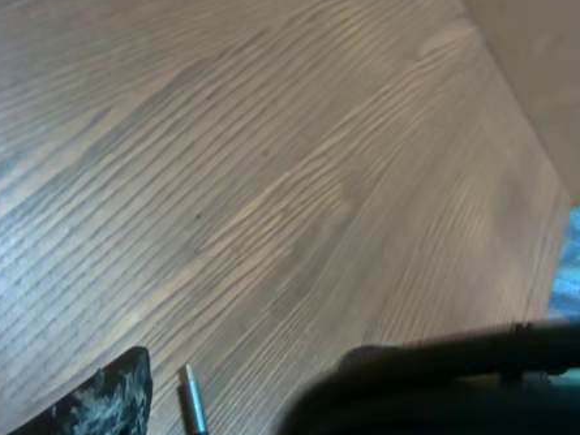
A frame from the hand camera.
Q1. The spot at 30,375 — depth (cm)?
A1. ~22.9 cm

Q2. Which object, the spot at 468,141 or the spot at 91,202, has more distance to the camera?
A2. the spot at 468,141

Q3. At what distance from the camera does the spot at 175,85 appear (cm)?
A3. ~33.9 cm

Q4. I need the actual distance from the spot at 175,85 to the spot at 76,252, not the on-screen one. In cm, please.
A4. ~15.6 cm

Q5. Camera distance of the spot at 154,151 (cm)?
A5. ~31.2 cm

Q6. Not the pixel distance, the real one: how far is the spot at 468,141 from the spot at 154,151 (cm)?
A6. ~48.8 cm

